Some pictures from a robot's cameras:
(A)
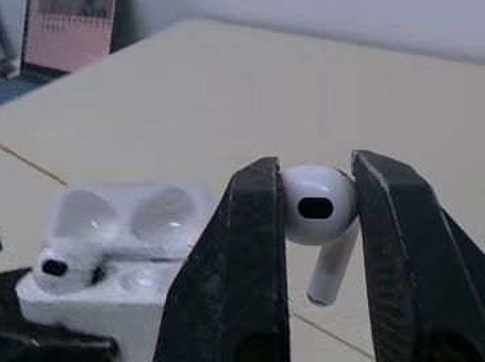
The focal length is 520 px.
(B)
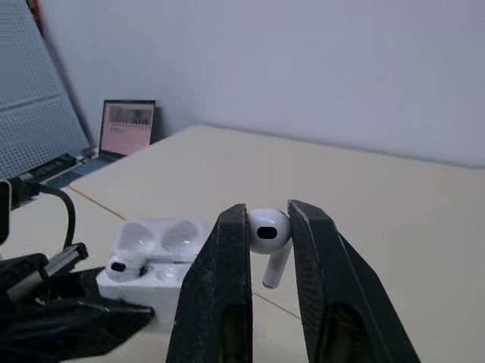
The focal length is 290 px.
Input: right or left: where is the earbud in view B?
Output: left
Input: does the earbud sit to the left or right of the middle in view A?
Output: left
